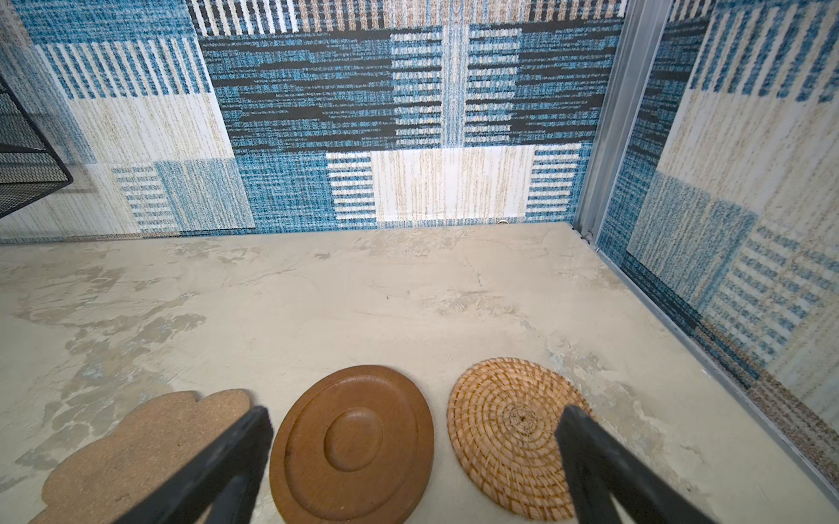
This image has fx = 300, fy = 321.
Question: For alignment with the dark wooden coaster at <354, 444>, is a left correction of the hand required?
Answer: yes

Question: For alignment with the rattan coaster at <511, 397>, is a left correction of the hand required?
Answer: no

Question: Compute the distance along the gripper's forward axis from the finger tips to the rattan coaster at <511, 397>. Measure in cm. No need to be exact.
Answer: 10 centimetres

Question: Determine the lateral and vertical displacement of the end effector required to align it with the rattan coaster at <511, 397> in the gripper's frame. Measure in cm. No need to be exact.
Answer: right 8 centimetres and down 11 centimetres

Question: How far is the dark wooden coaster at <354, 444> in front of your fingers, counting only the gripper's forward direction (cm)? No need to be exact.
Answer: 7 centimetres

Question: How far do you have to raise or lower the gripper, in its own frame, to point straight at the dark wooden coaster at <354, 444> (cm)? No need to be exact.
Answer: down 11 centimetres

